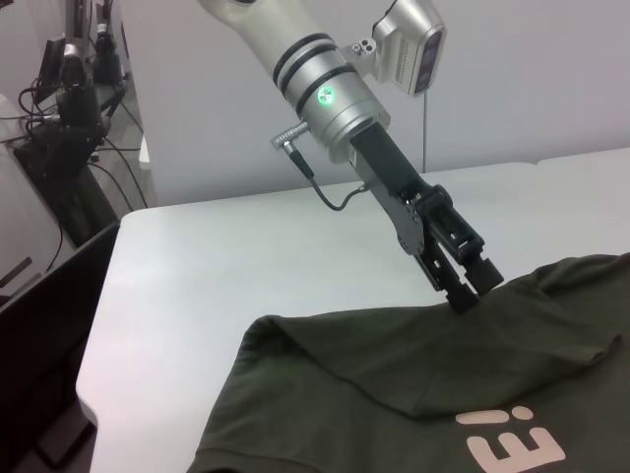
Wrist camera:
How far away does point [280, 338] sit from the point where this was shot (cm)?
Around 50.9 cm.

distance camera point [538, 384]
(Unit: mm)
Around 436 mm.

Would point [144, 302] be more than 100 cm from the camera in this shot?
No.

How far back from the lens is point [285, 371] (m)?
Around 0.469 m.

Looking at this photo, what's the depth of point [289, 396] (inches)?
Around 17.3 in.

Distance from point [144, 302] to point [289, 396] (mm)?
Around 230 mm.

